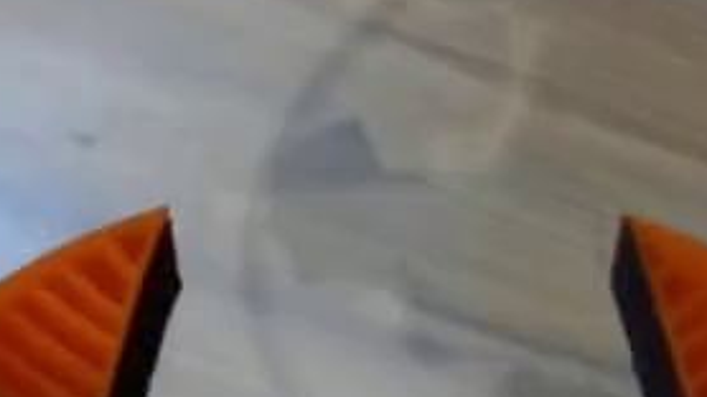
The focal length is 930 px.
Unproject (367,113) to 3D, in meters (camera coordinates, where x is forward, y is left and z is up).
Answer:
(0.355, -0.005, 0.032)

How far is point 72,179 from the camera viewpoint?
37.1 centimetres

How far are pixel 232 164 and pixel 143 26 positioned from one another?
62 mm

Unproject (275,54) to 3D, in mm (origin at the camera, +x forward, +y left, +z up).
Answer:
(355, 29, 55)

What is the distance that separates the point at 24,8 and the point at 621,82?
22.9 centimetres

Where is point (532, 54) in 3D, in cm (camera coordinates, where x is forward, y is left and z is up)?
(34.5, -6.7, 5.4)

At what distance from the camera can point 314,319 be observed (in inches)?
14.61

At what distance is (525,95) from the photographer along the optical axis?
348 millimetres

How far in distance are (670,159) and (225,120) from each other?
0.170 metres

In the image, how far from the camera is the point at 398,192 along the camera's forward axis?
35.9 centimetres

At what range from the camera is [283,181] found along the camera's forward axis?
363mm

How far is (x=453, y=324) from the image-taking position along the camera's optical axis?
366 millimetres

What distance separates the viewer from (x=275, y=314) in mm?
372

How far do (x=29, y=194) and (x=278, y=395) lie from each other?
0.420ft

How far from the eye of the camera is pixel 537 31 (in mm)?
344

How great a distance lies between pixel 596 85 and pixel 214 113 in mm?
145

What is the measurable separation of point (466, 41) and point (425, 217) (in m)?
0.069

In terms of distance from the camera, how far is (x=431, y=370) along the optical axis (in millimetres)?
370
